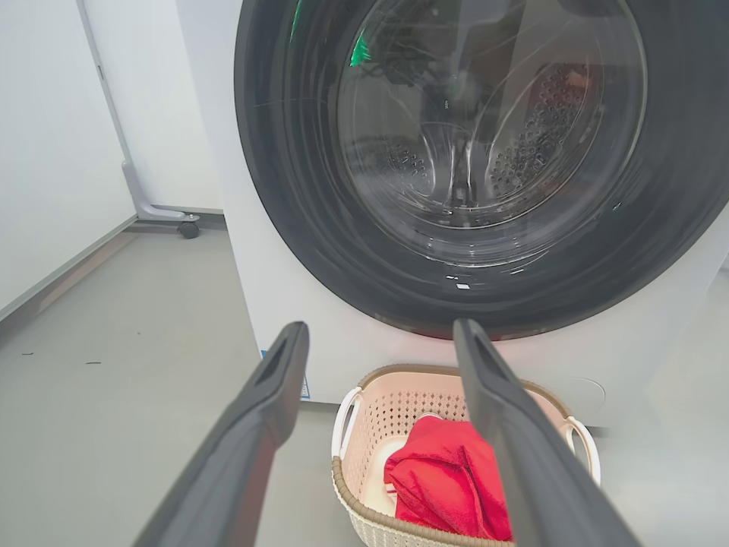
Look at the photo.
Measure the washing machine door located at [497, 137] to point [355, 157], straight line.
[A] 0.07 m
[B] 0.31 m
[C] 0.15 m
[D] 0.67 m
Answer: [C] 0.15 m
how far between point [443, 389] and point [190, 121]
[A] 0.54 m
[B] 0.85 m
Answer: [B] 0.85 m
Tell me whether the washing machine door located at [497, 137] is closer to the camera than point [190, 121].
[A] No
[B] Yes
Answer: [B] Yes
